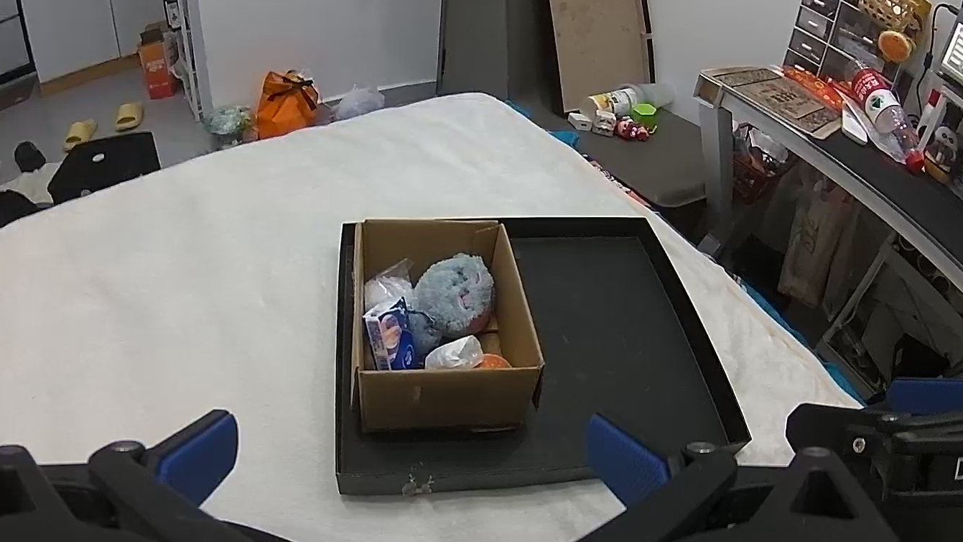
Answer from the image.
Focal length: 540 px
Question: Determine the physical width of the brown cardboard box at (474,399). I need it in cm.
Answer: It measures about 15.6 cm.

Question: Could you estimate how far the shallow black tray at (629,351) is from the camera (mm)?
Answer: I'd estimate 550 mm.

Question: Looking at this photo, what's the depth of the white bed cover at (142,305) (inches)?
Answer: Roughly 22.9 in from the viewpoint.

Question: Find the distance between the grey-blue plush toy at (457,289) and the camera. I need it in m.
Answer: Its depth is about 0.515 m.

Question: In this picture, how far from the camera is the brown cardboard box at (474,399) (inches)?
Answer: Somewhere near 16.6 in.

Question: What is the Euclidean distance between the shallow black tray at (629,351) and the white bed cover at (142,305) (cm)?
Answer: roughly 56.3 cm

